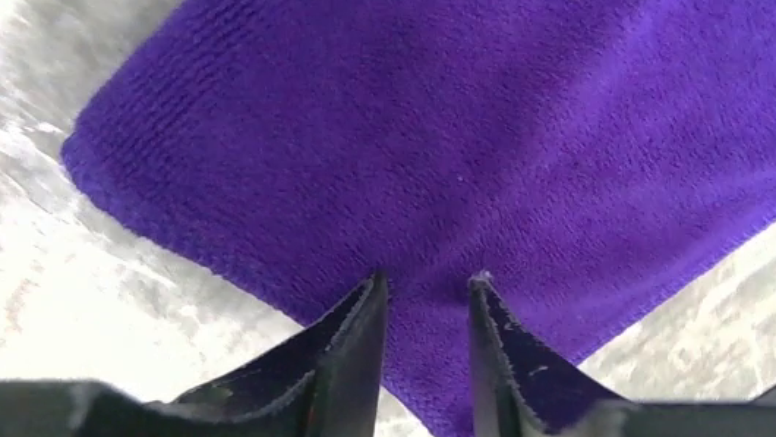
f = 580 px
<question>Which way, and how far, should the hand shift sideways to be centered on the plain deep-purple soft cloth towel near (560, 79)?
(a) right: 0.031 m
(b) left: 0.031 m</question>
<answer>(a) right: 0.031 m</answer>
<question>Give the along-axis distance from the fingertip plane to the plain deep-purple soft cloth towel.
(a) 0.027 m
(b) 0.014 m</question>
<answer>(a) 0.027 m</answer>
